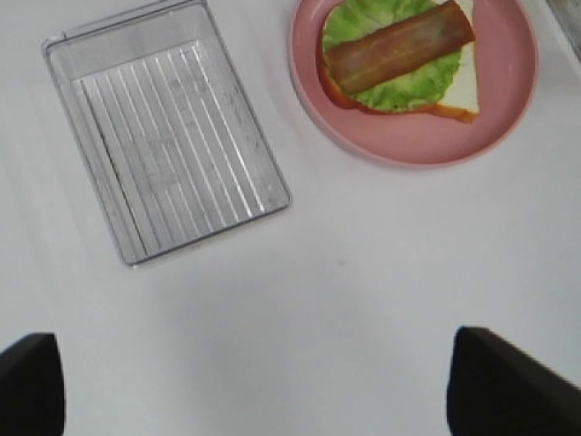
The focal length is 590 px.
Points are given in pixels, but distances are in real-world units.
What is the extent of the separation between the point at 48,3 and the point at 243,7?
16.9cm

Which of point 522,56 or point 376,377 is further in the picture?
point 522,56

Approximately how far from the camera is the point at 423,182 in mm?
509

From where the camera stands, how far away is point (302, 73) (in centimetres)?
50.4

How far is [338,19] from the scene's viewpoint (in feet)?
1.665

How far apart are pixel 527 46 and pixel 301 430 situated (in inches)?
14.38

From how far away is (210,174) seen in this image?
0.489 m

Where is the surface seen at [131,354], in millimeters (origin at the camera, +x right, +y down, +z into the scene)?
(-121, 103, 447)

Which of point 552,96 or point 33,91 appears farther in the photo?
point 552,96

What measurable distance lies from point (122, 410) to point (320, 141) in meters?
0.265

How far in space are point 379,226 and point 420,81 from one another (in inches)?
4.90

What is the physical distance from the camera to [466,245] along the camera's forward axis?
0.500 metres

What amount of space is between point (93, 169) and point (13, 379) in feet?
1.333

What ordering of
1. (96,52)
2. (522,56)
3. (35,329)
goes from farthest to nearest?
1. (522,56)
2. (96,52)
3. (35,329)

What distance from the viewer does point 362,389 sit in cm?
46.1

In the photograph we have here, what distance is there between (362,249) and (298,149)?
3.93 inches

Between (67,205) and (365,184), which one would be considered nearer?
(67,205)

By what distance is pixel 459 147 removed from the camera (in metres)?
0.507

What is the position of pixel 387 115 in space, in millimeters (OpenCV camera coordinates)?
(82, -88, 516)

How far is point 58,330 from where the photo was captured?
445 millimetres

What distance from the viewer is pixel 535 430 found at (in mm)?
92

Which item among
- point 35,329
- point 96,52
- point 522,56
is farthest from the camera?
point 522,56

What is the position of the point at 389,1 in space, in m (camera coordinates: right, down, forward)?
(0.084, -0.184, 0.515)
